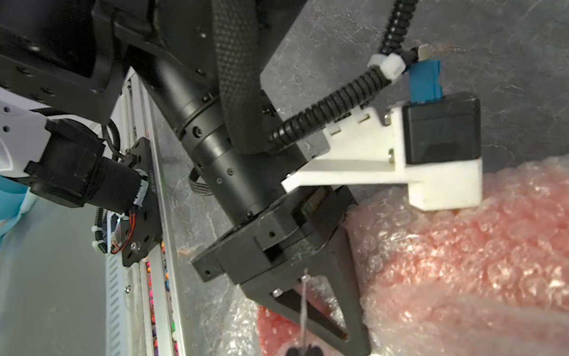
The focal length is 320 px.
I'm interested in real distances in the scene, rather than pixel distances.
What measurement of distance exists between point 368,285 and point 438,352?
0.041m

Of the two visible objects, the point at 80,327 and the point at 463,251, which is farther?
the point at 80,327

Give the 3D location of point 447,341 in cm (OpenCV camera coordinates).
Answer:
(7.5, 7.0, 13.9)

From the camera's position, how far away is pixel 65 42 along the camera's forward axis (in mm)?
145

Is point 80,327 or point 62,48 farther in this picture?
point 80,327

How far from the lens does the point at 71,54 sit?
14.9 centimetres

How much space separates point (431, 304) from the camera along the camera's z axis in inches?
5.52

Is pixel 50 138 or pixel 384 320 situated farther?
pixel 50 138

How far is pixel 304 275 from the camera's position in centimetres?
14.8

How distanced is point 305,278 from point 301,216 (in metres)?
0.030

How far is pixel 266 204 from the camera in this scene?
163 millimetres

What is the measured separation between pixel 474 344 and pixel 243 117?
0.135 metres

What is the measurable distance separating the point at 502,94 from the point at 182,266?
0.343 m

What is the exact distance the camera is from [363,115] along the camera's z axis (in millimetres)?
138

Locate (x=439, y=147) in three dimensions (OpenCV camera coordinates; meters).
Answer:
(0.061, -0.011, 0.122)

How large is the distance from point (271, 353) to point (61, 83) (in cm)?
16.3

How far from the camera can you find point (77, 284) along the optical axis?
49.6cm

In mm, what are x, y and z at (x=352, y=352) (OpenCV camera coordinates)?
(37, 86, 163)

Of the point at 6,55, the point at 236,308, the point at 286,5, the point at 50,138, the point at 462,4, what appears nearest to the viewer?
the point at 286,5

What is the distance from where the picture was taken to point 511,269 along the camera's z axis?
12.4 cm

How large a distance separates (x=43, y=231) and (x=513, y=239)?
788 mm

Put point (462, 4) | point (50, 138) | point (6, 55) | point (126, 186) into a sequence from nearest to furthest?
1. point (6, 55)
2. point (462, 4)
3. point (50, 138)
4. point (126, 186)

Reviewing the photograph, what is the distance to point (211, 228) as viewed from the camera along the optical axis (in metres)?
0.358
